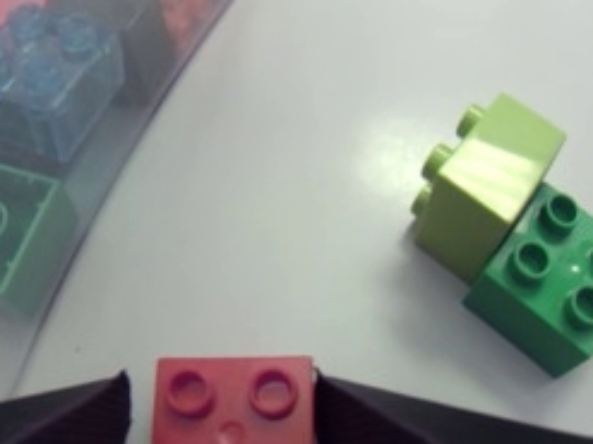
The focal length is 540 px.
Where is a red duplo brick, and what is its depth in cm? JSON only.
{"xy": [236, 438], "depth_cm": 10.1}
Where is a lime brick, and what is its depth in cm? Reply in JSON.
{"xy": [488, 186], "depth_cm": 10.1}
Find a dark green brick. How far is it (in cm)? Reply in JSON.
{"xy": [555, 279], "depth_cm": 10.1}
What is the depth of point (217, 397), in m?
0.10
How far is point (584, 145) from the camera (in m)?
0.14
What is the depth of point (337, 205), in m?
0.14
